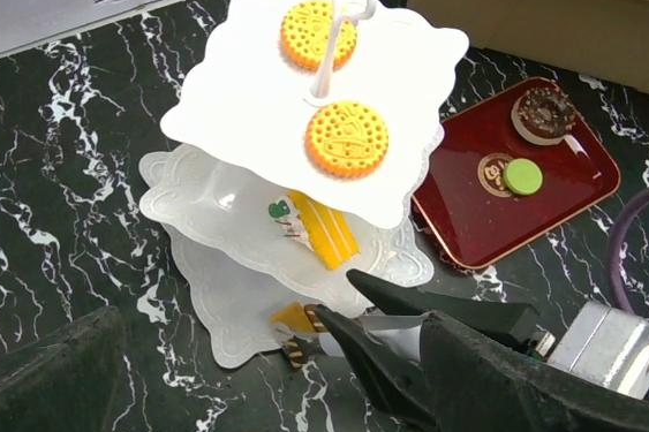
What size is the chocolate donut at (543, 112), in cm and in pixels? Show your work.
Physical span ≈ 6.7 cm
Opposite edges: (523, 94), (564, 136)
Span in the image = √((564 − 523)² + (136 − 94)²) = 59 px
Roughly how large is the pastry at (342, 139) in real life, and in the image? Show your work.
Physical span ≈ 4.8 cm
Opposite edges: (306, 139), (387, 139)
Span in the image = 387 − 306 = 81 px
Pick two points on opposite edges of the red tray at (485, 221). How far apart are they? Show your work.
Physical span ≈ 16.9 cm
Opposite edges: (471, 107), (543, 233)
Span in the image = √((543 − 471)² + (233 − 107)²) = 145 px
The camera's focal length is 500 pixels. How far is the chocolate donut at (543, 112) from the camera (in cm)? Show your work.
Depth = focal length × physical span ÷ span in the image = 500 × 6.7 ÷ 59 = 56.8 cm
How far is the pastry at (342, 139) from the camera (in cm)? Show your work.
Depth = focal length × physical span ÷ span in the image = 500 × 4.8 ÷ 81 = 29.6 cm
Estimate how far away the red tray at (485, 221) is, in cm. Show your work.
Depth = focal length × physical span ÷ span in the image = 500 × 16.9 ÷ 145 = 58.3 cm
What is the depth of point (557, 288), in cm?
55.2
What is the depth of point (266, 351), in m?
0.515
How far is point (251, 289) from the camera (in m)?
0.515
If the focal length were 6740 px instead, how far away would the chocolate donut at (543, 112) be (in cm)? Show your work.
Depth = focal length × physical span ÷ span in the image = 6740 × 6.7 ÷ 59 = 765.4 cm
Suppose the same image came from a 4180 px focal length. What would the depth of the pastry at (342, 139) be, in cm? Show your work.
Depth = focal length × physical span ÷ span in the image = 4180 × 4.8 ÷ 81 = 247.7 cm
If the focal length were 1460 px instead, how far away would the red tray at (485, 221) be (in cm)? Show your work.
Depth = focal length × physical span ÷ span in the image = 1460 × 16.9 ÷ 145 = 170.2 cm
